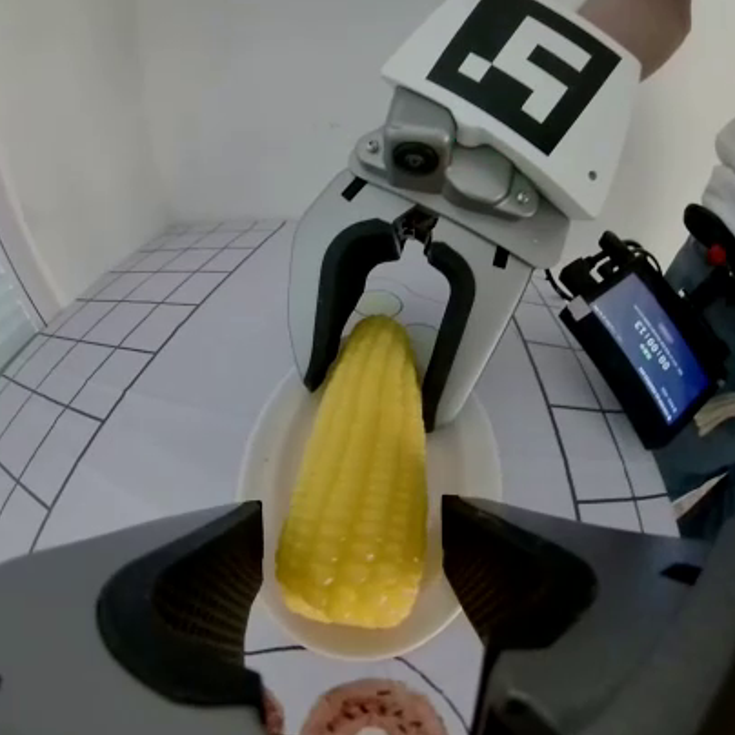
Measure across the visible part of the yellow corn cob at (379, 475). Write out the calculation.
Actual size ≈ 4.2 cm
Edge pixels: (304, 457), (426, 487)
Apparent size = √((426 − 304)² + (487 − 457)²) = 126 px
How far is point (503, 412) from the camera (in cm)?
15.9
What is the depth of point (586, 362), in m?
0.191
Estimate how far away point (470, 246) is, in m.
0.107
